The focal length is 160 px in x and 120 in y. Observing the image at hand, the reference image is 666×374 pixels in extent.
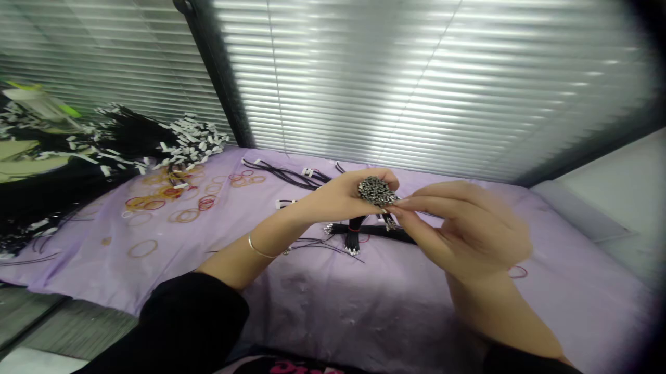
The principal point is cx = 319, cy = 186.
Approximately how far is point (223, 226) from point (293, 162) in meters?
0.339

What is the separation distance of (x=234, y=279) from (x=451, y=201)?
0.258 meters

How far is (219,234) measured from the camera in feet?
1.140

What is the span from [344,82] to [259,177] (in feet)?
1.404

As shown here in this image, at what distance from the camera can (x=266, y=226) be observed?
0.191 metres

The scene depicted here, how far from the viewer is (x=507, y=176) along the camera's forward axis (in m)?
0.598

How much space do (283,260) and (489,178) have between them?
2.608 ft

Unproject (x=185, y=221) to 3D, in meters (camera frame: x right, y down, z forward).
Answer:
(-0.304, 0.105, 0.371)

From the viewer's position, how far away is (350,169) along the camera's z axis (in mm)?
581

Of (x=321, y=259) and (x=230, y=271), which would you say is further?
(x=321, y=259)

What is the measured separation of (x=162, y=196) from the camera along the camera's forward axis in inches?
16.78

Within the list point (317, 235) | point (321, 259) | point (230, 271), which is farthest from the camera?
point (317, 235)

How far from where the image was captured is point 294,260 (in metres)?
0.313

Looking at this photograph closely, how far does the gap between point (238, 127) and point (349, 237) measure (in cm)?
59.5

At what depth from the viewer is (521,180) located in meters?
0.602

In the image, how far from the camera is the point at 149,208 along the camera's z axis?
0.397 metres

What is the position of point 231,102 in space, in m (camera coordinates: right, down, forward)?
(-0.276, -0.349, 0.510)

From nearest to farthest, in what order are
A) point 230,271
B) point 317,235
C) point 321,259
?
point 230,271, point 321,259, point 317,235

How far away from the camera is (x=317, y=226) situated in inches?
14.88

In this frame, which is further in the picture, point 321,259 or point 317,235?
point 317,235

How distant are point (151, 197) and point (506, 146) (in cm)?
101.7

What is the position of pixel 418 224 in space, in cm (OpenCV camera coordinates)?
(7.7, 4.0, 12.8)

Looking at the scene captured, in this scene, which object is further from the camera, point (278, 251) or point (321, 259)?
point (321, 259)
